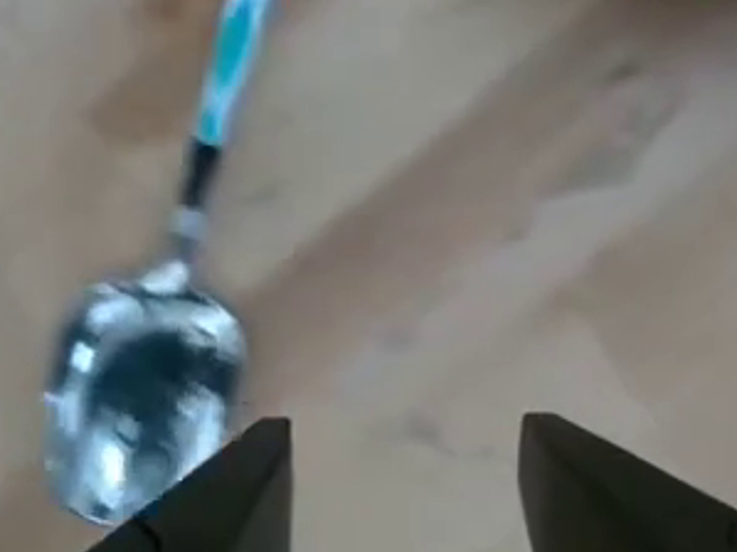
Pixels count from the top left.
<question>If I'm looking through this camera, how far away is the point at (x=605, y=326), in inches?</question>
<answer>7.5</answer>
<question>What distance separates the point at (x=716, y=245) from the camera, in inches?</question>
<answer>7.5</answer>
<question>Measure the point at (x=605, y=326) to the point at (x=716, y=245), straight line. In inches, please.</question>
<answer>1.3</answer>
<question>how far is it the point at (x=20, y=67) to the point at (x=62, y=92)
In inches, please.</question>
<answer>0.3</answer>
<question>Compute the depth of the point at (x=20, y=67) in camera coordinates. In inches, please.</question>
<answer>5.6</answer>
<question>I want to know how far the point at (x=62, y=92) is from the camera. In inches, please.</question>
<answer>5.7</answer>
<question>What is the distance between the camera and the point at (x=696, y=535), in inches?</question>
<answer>2.8</answer>
